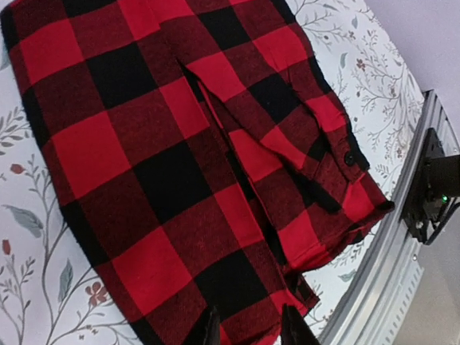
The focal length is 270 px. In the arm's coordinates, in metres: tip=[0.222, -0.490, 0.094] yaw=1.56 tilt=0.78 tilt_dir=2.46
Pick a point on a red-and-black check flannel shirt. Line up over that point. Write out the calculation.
Red-and-black check flannel shirt: pixel (208, 165)
Going straight down, the gripper lands at: (184, 274)
Offset right in the picture ≈ 0.014 m
Offset up in the picture ≈ 0.070 m
Picture right, in the arm's axes = (cos(yaw), sin(yaw)) = (cos(1.56), sin(1.56)) = (0.011, 1.000)
Picture up, in the arm's axes = (-sin(yaw), cos(yaw)) = (-1.000, 0.011)
Move = offset right × picture right + offset up × picture up = 0.014 × (0.011, 1.000) + 0.070 × (-1.000, 0.011) = (-0.070, 0.015) m
New position = tip + move = (0.222, -0.490) + (-0.070, 0.015) = (0.152, -0.475) m
Length of the move = √((-0.070)² + 0.015²) = 0.072 m
Lined up before the move (within 0.02 m)? 0.072 ≥ 0.02, so no
